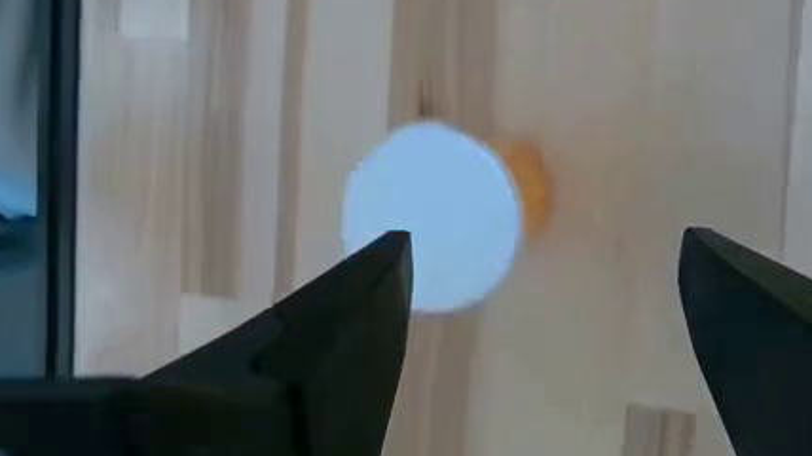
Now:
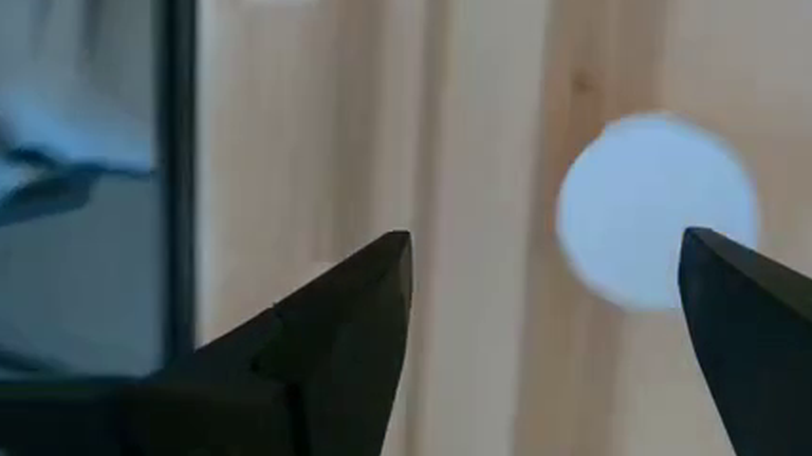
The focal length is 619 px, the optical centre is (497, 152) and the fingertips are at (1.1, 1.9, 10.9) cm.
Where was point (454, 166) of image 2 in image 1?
[313, 193]
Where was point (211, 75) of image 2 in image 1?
[91, 113]
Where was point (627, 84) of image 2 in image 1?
[466, 102]
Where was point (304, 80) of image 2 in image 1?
[176, 113]
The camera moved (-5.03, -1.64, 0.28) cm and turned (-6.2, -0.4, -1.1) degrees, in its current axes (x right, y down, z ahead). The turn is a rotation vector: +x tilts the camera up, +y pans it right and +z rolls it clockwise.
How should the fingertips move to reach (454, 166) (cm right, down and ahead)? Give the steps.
Same point in image 1: (313, 193)
Lens distortion: small
Corrected for the turn = (313, 193) rotated by (6.2, 0.4, 1.1) degrees = (318, 122)
Disparity in x = 318 - 454 = -136 px
Pixels from centre = 318 - 497 = -179 px
Depth = (focal length * move right - pixels from centre * move ahead) / disparity = (619 * (-5.03) - (-179) * 0.28) / (-136) = (-3113.57 - (-50.12)) / (-136) = -3063.45 / (-136) = 22.5 cm
Right of the camera = (x - centre x) * depth / focal length = (454 - 497) * 22.5 / 619 = -1.6 cm
Down from the camera = (y - centre y) * depth / focal length = (166 - 152) * 22.5 / 619 = 0.5 cm
Offset = (right, down, depth) - fingertips = (-1.6, 0.5, 22.5) - (1.1, 1.9, 10.9) = (-2.7, -1.4, 11.6) cm
Between the fingers? no
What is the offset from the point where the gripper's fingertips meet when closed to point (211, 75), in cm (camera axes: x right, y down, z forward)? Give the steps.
Same point in image 1: (91, 113)
Lens distortion: small
Corrected for the turn = (91, 113) rotated by (6.2, 0.4, 1.1) degrees = (93, 37)
Disparity in x = 93 - 211 = -118 px
Pixels from centre = 93 - 497 = -404 px
Depth = (focal length * move right - pixels from centre * move ahead) / disparity = (619 * (-5.03) - (-404) * 0.28) / (-118) = (-3113.57 - (-113.12)) / (-118) = -3000.45 / (-118) = 25.4 cm
Right of the camera = (x - centre x) * depth / focal length = (211 - 497) * 25.4 / 619 = -11.7 cm
Down from the camera = (y - centre y) * depth / focal length = (75 - 152) * 25.4 / 619 = -3.2 cm
Offset = (right, down, depth) - fingertips = (-11.7, -3.2, 25.4) - (1.1, 1.9, 10.9) = (-12.8, -5.1, 14.5) cm
Between the fingers? no
